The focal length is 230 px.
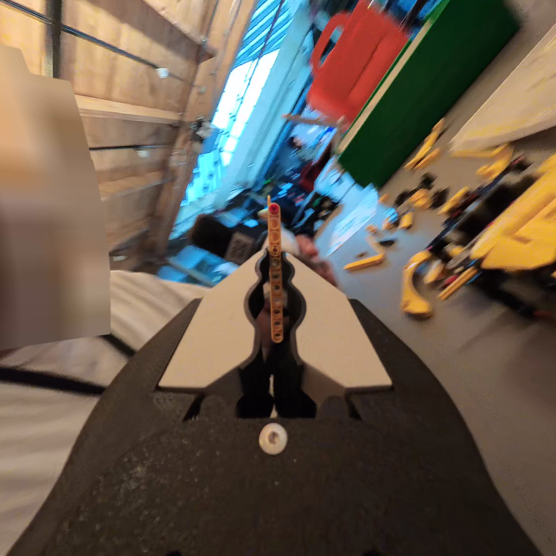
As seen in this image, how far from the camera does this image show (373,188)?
0.491 m

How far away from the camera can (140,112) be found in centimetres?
348.6

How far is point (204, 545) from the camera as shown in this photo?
3.7 cm

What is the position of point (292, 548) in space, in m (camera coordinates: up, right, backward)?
(-0.043, 0.002, -0.037)

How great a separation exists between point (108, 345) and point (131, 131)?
4679 millimetres

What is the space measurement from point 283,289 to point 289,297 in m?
0.045

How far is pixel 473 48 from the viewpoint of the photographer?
0.331 meters

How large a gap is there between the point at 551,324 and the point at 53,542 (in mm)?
196

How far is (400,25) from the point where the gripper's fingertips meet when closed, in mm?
1073

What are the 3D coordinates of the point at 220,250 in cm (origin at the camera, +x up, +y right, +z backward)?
(3.5, -7.5, -30.4)

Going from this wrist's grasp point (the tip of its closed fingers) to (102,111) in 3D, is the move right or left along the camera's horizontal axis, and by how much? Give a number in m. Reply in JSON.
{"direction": "left", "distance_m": 2.130}

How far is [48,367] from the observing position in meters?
0.249

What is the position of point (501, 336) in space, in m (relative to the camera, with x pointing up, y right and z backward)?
(-0.034, 0.132, -0.138)

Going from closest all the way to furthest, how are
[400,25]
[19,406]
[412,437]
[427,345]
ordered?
[412,437], [427,345], [19,406], [400,25]

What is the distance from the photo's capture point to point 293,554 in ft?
0.119

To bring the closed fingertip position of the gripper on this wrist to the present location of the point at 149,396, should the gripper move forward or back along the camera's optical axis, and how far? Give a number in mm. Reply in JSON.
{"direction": "back", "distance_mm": 91}

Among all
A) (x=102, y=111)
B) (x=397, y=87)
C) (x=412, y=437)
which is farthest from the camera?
(x=102, y=111)

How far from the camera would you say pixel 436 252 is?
19.6cm

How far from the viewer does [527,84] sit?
234 mm

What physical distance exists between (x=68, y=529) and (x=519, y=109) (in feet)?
1.268

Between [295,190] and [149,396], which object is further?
[295,190]

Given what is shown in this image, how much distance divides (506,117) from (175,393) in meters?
0.365

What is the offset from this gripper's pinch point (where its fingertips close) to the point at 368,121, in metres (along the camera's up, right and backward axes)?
(0.245, 0.152, -0.236)

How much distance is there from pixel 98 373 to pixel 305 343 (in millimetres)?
300

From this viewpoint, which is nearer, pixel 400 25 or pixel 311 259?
pixel 311 259

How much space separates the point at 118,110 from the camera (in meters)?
3.095

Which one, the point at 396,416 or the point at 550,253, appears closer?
the point at 396,416
